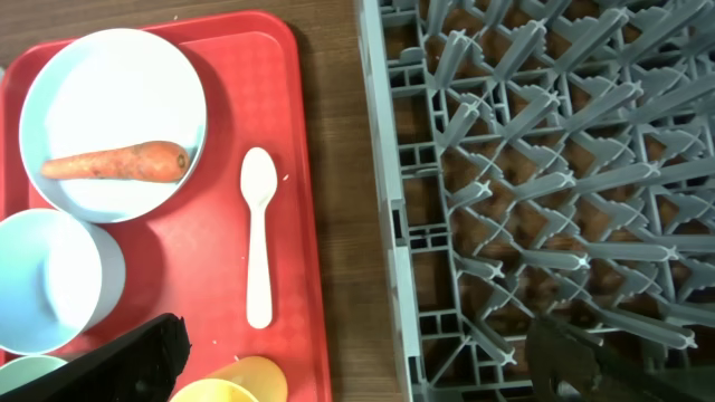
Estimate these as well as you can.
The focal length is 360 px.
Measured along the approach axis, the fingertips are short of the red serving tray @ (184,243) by 21.4 centimetres.
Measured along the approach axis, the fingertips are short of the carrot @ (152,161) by 21.7 centimetres.
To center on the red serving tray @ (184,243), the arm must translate left.
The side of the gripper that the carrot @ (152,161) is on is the left.
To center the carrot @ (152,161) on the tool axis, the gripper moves 17.2 centimetres to the left and 2.6 centimetres down.
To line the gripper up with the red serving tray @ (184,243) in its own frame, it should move 15.8 centimetres to the left and 10.5 centimetres down.
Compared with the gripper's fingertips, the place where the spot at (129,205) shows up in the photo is higher.
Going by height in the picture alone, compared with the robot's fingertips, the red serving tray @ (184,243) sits higher.
